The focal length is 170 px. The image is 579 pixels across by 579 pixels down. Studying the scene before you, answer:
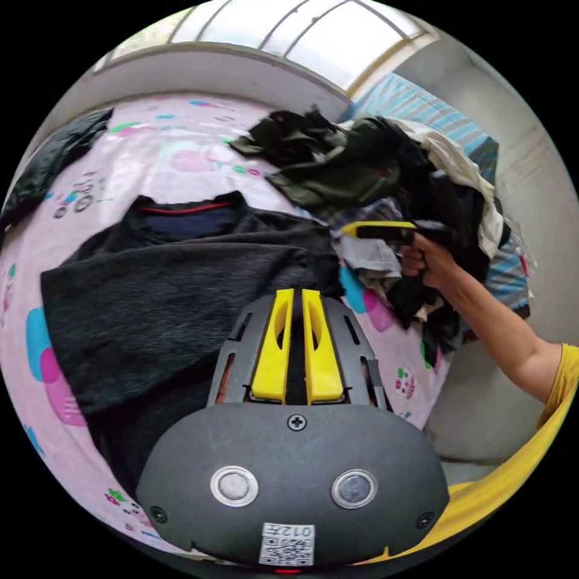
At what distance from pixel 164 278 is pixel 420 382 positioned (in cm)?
72.6

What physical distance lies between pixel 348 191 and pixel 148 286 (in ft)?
1.557

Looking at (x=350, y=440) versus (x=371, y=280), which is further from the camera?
(x=371, y=280)

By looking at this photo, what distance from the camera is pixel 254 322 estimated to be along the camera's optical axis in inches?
3.66

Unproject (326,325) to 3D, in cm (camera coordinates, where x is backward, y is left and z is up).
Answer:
(-9.2, -1.9, -1.7)

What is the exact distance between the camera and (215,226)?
0.896ft

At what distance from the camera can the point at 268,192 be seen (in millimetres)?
397

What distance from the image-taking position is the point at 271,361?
0.074 meters

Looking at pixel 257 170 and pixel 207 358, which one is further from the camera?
pixel 257 170

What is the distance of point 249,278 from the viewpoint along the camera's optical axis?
0.263 m

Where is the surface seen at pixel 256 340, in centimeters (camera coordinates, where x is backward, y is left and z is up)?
(-8.2, 1.8, -2.2)

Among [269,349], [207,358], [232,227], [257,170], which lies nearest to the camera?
[269,349]

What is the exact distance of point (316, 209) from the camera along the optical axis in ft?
1.366

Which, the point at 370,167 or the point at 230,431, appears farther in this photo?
the point at 370,167

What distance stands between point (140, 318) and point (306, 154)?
2.074ft

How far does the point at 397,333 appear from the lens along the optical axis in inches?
17.43

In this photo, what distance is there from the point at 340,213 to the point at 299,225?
143 mm

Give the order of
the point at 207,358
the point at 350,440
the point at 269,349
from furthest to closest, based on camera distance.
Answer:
the point at 207,358
the point at 269,349
the point at 350,440

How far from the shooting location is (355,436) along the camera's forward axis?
1.63 inches

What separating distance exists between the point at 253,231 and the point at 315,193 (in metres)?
0.220

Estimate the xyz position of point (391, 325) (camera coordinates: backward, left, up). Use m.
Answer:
(-0.440, -0.291, -0.088)

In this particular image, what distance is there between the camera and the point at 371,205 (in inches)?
15.74

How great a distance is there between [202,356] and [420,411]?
25.41 inches
